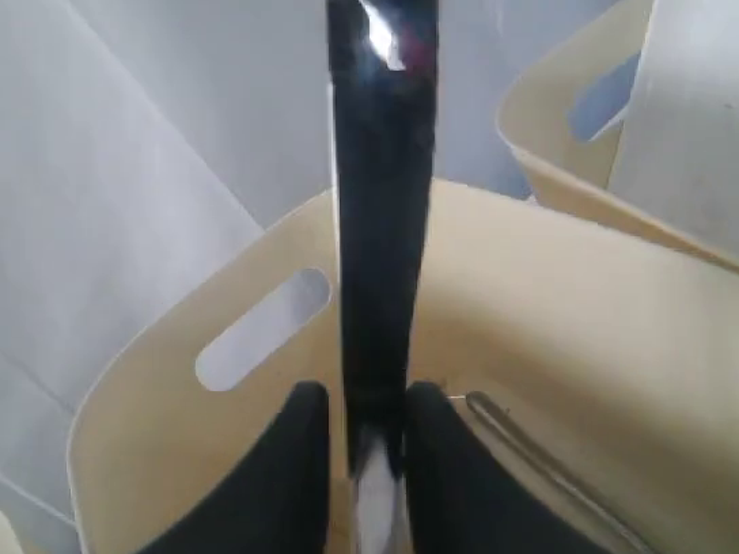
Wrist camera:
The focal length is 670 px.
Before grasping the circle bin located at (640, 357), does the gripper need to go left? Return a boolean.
False
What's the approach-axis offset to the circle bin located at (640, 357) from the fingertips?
About 10.3cm along the axis.
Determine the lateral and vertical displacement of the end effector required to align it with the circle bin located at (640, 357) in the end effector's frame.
It's 9.6cm to the right and 4.4cm down.
